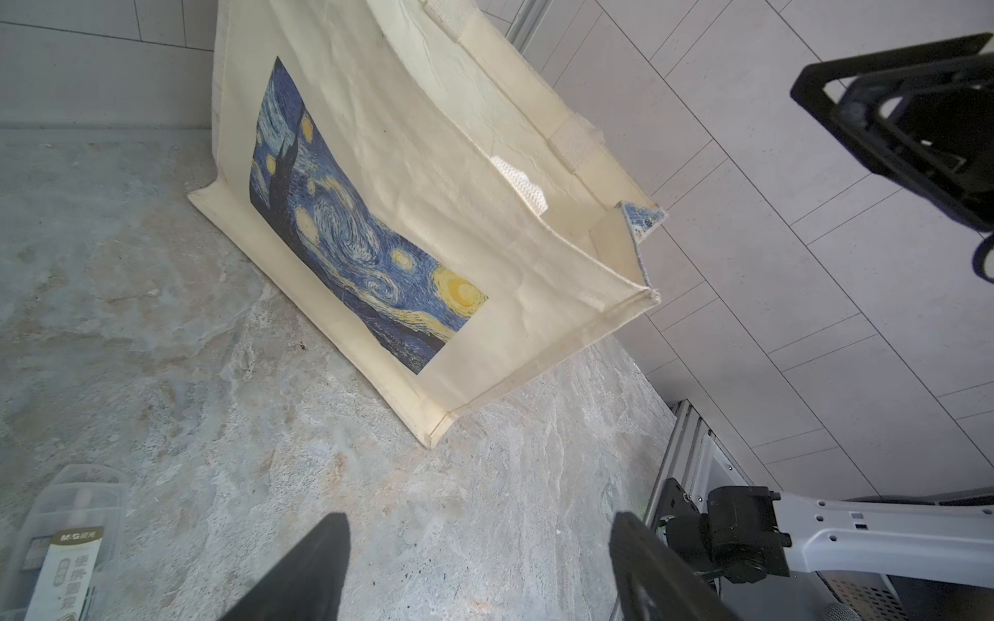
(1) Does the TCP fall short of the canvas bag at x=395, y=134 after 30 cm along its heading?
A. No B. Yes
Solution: A
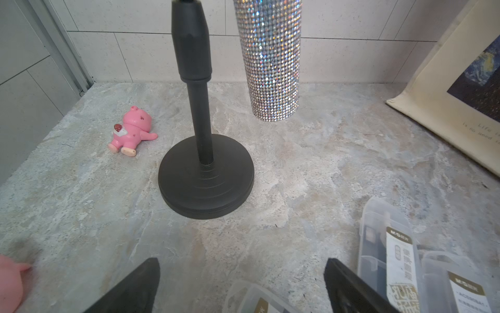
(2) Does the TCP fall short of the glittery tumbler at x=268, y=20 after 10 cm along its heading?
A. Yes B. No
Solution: B
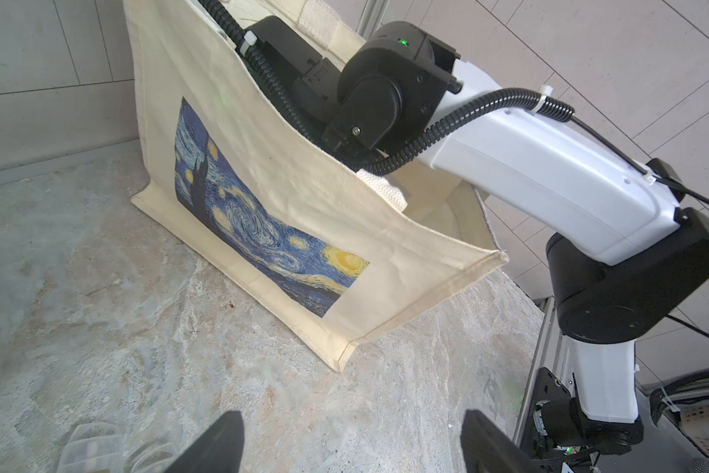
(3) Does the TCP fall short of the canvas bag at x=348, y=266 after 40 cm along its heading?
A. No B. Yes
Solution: A
